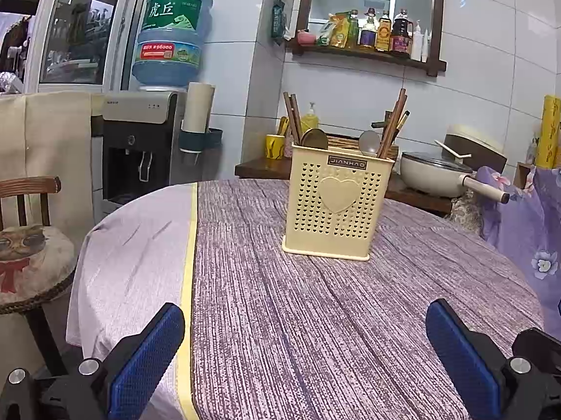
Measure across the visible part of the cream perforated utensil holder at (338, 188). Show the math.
Actual size ≈ 12.8 cm
Edge pixels: (289, 197), (380, 208)
Size in pixels = √((380 - 289)² + (208 - 197)²) = 92 px
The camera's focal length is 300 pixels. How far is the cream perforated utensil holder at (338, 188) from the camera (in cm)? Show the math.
Depth = focal length × actual size / size in pixels = 300 × 12.8 / 92 = 41.7 cm
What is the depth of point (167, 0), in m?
0.739
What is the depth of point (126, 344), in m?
0.076
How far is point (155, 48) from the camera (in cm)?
80.0
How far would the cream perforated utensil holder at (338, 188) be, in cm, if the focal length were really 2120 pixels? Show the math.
Depth = focal length × actual size / size in pixels = 2120 × 12.8 / 92 = 295.0 cm
